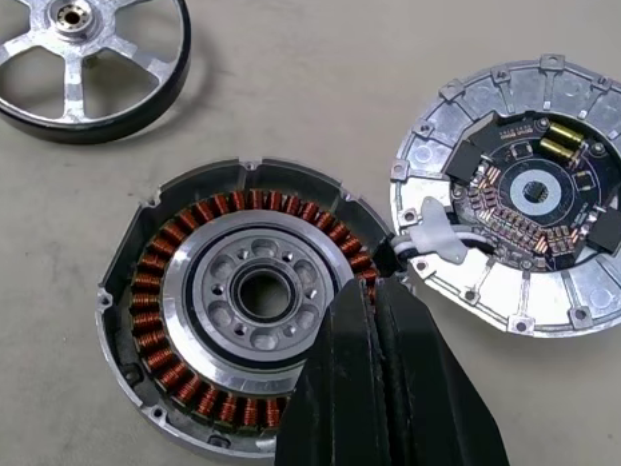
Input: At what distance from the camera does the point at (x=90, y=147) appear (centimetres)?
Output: 18.6
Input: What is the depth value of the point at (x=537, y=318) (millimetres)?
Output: 147
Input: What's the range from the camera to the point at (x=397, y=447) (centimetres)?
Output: 6.5
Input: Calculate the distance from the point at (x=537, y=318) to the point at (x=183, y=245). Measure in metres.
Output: 0.102
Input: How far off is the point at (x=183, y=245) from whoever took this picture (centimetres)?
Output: 15.1
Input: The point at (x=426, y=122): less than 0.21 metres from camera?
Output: yes
